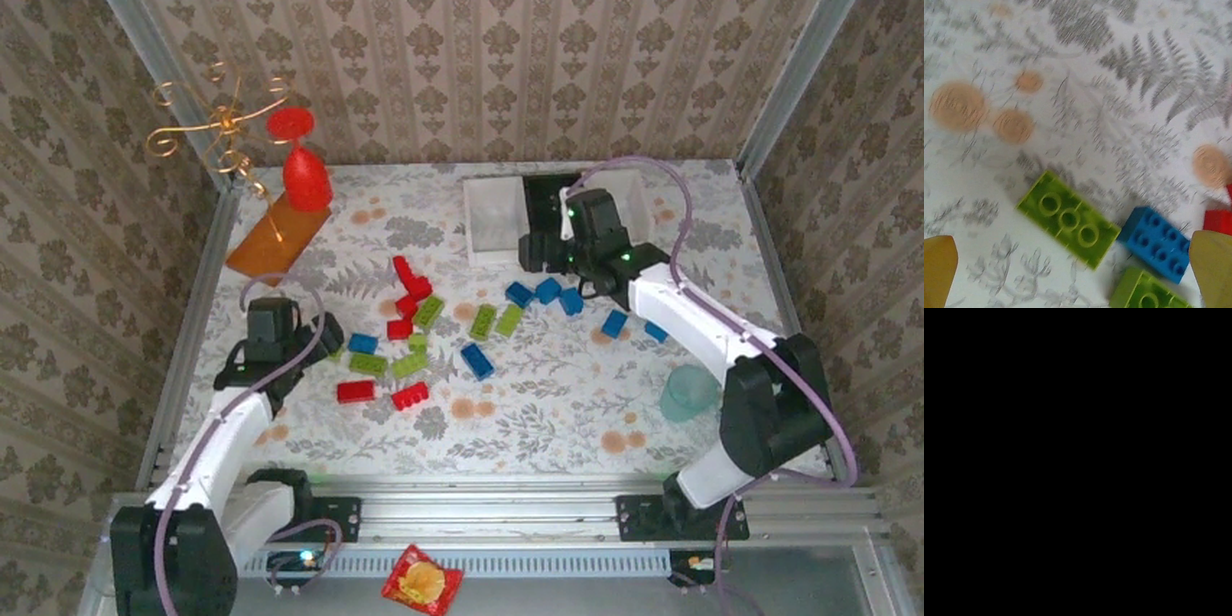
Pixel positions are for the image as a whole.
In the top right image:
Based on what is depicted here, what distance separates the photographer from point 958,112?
176 millimetres

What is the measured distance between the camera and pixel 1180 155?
0.222 metres

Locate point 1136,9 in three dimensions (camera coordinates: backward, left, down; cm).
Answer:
(-24.6, -5.7, -14.2)

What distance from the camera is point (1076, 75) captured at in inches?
8.28

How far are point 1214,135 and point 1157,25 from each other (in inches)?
4.76

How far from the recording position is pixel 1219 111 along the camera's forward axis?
0.247 metres

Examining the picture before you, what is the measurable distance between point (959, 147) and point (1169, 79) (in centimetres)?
19.4

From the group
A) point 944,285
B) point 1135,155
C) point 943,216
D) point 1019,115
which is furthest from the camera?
point 1135,155

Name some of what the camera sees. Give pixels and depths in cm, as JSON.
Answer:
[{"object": "green brick", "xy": [1143, 297], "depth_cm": 16.2}]

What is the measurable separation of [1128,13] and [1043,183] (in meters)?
0.189

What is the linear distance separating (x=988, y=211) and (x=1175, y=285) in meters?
0.151

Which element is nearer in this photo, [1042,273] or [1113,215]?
[1042,273]

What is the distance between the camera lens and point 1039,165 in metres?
0.184

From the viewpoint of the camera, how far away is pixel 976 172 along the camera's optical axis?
17.0 cm

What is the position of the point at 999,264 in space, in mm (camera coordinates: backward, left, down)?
(-161, 51, 73)

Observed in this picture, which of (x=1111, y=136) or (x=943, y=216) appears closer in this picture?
(x=943, y=216)

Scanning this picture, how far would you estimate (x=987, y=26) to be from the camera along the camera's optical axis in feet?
0.647

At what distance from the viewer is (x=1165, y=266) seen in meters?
0.175
